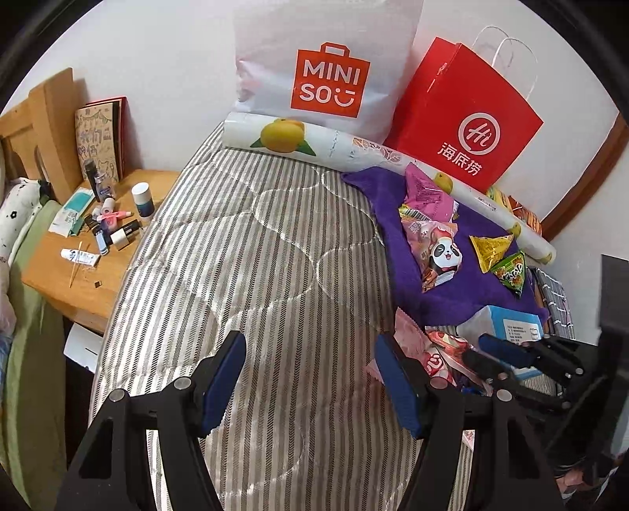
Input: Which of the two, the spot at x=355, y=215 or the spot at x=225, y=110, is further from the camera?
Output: The spot at x=225, y=110.
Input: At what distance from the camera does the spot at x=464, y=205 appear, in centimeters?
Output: 34.4 centimetres.
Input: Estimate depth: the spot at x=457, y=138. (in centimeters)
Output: 29.6 centimetres.
